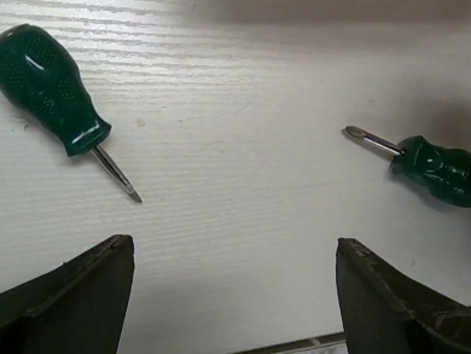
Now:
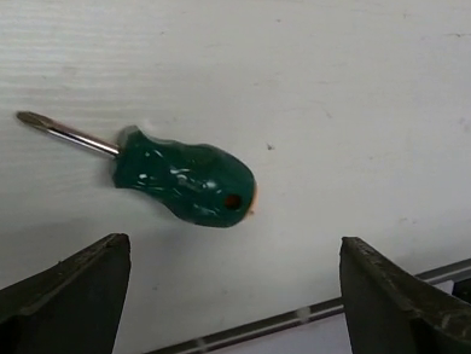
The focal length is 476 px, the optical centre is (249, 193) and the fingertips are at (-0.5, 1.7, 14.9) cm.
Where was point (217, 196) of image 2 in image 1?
out of view
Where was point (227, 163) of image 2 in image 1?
out of view
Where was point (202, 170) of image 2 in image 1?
[460, 163]
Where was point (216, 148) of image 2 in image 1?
[466, 150]
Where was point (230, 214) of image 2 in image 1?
out of view
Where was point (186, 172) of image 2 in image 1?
[451, 164]
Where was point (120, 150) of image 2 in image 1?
[405, 152]
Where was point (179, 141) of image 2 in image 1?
[442, 147]
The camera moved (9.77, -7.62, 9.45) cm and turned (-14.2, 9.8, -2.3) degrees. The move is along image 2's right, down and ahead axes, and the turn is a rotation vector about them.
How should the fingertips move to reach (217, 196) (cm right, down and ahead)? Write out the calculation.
In image 1: out of view, so can't triangulate
Estimated depth ~ 19.5 cm
Right of the camera = (x - centre x) * depth / focal length = (217 - 249) * 19.5 / 476 = -1.3 cm
Down from the camera = (y - centre y) * depth / focal length = (196 - 193) * 19.5 / 476 = 0.1 cm
Offset = (right, down, depth) - fingertips = (-1.3, 0.1, 19.5) - (-0.5, 1.7, 14.9) = (-0.8, -1.6, 4.6) cm
Between the fingers? no
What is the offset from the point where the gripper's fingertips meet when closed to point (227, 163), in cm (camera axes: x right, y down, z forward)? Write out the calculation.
In image 1: out of view, so can't triangulate
Estimated depth ~ 19.8 cm
Right of the camera = (x - centre x) * depth / focal length = (227 - 249) * 19.8 / 476 = -0.9 cm
Down from the camera = (y - centre y) * depth / focal length = (163 - 193) * 19.8 / 476 = -1.2 cm
Offset = (right, down, depth) - fingertips = (-0.9, -1.2, 19.8) - (-0.5, 1.7, 14.9) = (-0.4, -2.9, 4.9) cm
Between the fingers? no
